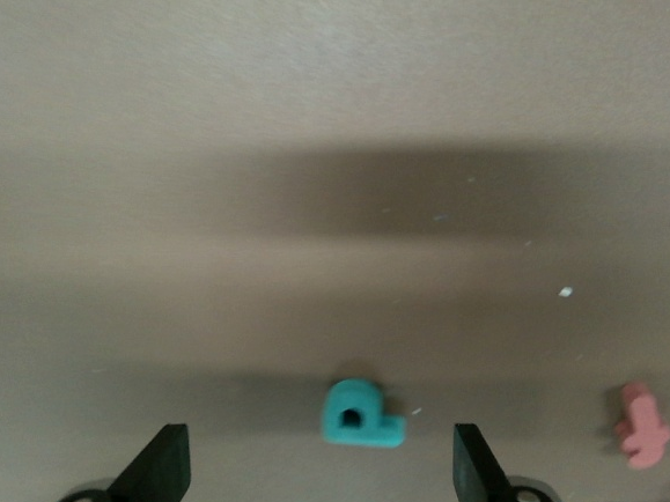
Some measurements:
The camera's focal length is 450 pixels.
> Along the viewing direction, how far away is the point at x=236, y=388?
Around 18.2cm
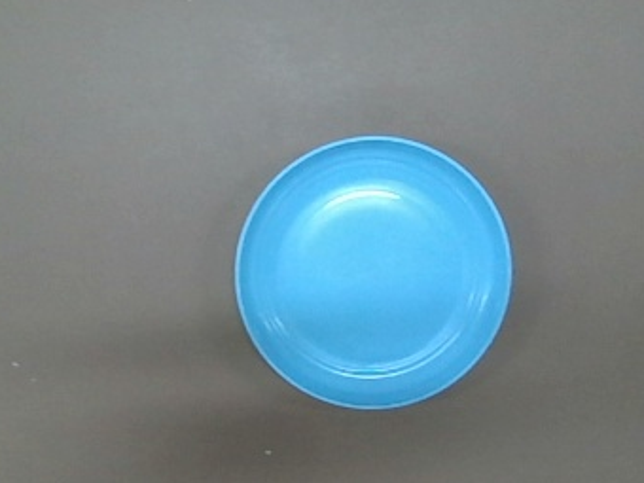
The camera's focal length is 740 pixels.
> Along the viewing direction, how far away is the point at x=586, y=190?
Around 55.3cm
